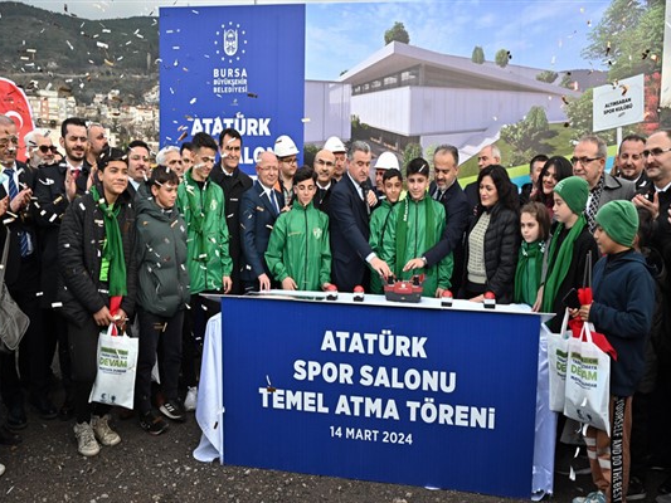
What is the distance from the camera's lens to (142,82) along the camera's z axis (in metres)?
11.5

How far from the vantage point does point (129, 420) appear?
4.18 m

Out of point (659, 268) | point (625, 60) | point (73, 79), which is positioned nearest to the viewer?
point (659, 268)

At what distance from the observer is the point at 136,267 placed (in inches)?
149

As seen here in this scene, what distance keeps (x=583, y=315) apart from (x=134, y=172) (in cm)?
365

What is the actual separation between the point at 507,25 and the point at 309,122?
10.3 feet

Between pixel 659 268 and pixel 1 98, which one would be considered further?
pixel 1 98

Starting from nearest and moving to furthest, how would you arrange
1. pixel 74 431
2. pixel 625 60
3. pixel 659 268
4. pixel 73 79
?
pixel 659 268 < pixel 74 431 < pixel 625 60 < pixel 73 79

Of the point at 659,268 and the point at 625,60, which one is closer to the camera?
the point at 659,268

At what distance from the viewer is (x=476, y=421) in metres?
3.05

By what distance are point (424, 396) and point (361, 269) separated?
5.02ft

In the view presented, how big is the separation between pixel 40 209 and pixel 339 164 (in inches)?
104

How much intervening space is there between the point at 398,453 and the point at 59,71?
1245 centimetres

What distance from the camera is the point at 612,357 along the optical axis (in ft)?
8.81

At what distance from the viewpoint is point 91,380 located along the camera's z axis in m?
3.56

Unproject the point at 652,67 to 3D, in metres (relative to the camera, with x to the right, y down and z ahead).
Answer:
(4.42, -2.57, 7.62)

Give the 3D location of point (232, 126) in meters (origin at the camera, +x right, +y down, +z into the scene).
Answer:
(-1.41, -1.72, 7.58)

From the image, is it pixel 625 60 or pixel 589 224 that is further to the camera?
pixel 625 60

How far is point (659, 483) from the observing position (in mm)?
3286

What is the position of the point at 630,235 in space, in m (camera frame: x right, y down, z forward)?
(1.47, -0.08, 2.74)

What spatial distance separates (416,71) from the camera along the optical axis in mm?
8280

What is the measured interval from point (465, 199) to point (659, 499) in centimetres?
231

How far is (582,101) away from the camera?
7816mm
